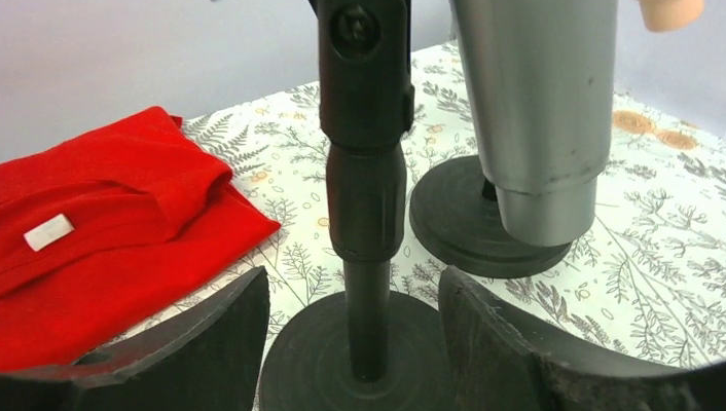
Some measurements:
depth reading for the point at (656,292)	26.4 cm
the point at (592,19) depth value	8.6 cm
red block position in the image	red block not found
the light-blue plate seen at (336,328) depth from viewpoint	can't see any light-blue plate
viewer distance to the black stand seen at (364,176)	12.4 cm
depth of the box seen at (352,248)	box not visible
